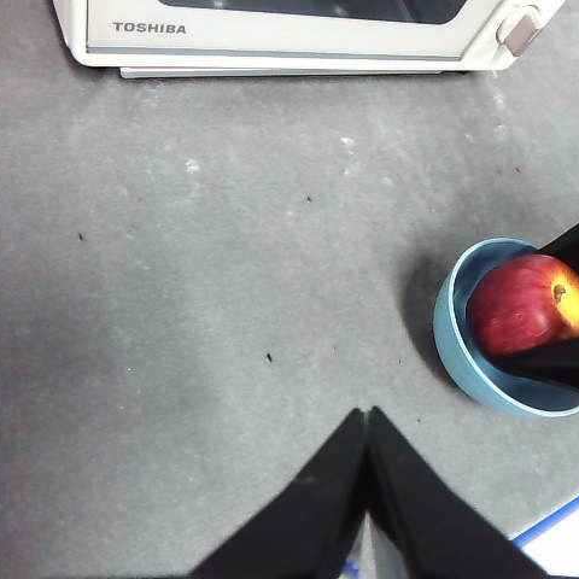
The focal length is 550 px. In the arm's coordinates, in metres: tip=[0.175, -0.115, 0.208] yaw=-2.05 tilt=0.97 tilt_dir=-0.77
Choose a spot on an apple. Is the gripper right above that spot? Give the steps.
Apple: pixel (527, 302)
Where the gripper would land: (222, 539)
Gap right in the picture ~ 0.152 m
Gap up in the picture ~ 0.128 m
Picture right, in the arm's axes = (cos(yaw), sin(yaw)) = (cos(-2.05), sin(-2.05)) = (-0.461, -0.887)
Picture up, in the arm's axes = (-sin(yaw), cos(yaw)) = (0.887, -0.461)
Move = gap right * picture right + gap up * picture up = 0.152 * (-0.461, -0.887) + 0.128 * (0.887, -0.461) = (0.043, -0.194) m
New position = tip + move = (0.175, -0.115) + (0.043, -0.194) = (0.218, -0.309) m
Length of the move = sqrt(0.043**2 + (-0.194)**2) = 0.199 m
Lined up (within 0.02 m)? 0.199 >= 0.02, so no
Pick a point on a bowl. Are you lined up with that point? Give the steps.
Bowl: pixel (456, 350)
Where the gripper would land: (222, 539)
Gap right in the picture ~ 0.120 m
Gap up in the picture ~ 0.107 m
Picture right, in the arm's axes = (cos(yaw), sin(yaw)) = (cos(-2.05), sin(-2.05)) = (-0.461, -0.887)
Picture up, in the arm's axes = (-sin(yaw), cos(yaw)) = (0.887, -0.461)
Move = gap right * picture right + gap up * picture up = 0.120 * (-0.461, -0.887) + 0.107 * (0.887, -0.461) = (0.040, -0.156) m
New position = tip + move = (0.175, -0.115) + (0.040, -0.156) = (0.215, -0.271) m
Length of the move = sqrt(0.040**2 + (-0.156)**2) = 0.161 m
Lined up (within 0.02 m)? 0.161 >= 0.02, so no
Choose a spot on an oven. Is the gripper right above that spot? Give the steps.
Oven: pixel (298, 31)
Where the gripper would land: (222, 539)
Gap right in the picture ~ -0.003 m
Gap up in the picture ~ 0.306 m
Picture right, in the arm's axes = (cos(yaw), sin(yaw)) = (cos(-2.05), sin(-2.05)) = (-0.461, -0.887)
Picture up, in the arm's axes = (-sin(yaw), cos(yaw)) = (0.887, -0.461)
Move = gap right * picture right + gap up * picture up = -0.003 * (-0.461, -0.887) + 0.306 * (0.887, -0.461) = (0.273, -0.138) m
New position = tip + move = (0.175, -0.115) + (0.273, -0.138) = (0.448, -0.253) m
Length of the move = sqrt(0.273**2 + (-0.138)**2) = 0.306 m
Lined up (within 0.02 m)? 0.306 >= 0.02, so no
